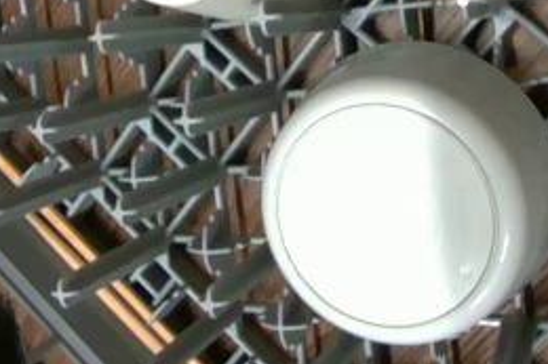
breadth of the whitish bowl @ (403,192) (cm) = 11
